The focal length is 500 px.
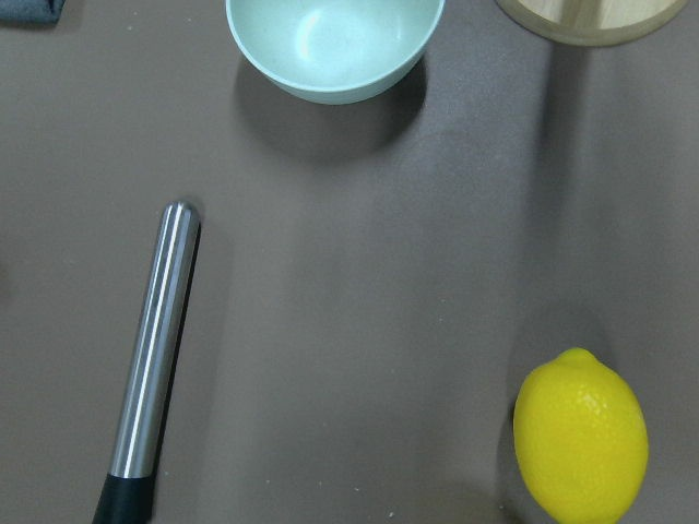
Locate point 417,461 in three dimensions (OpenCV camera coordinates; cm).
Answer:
(4.0, 12.1, 30.5)

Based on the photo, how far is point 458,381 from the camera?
311 millimetres

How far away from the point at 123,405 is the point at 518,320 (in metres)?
0.25

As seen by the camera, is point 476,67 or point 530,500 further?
point 476,67

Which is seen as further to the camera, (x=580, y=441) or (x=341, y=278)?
(x=341, y=278)

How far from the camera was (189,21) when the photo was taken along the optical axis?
37.7 centimetres

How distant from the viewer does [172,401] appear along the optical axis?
0.33 m

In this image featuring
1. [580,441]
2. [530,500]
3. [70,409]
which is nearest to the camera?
[580,441]

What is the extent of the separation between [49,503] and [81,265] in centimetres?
15.6

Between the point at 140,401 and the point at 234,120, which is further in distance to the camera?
the point at 234,120

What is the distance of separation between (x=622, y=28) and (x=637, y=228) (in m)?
0.13

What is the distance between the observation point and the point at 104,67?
0.38m

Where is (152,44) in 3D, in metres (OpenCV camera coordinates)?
(-0.148, -0.162, 0.377)

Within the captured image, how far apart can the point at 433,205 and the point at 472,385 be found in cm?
11.7

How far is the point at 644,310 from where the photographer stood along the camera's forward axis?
30.6 centimetres

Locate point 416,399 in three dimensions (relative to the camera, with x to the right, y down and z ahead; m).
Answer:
(0.041, 0.086, 0.311)

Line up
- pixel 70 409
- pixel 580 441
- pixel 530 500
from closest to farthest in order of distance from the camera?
pixel 580 441
pixel 530 500
pixel 70 409

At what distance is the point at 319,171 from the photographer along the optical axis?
13.57 inches

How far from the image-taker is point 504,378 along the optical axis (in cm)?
30.8

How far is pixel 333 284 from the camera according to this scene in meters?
0.33

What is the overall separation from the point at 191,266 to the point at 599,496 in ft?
0.89

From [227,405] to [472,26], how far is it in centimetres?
30.5

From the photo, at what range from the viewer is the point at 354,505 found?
0.30 metres
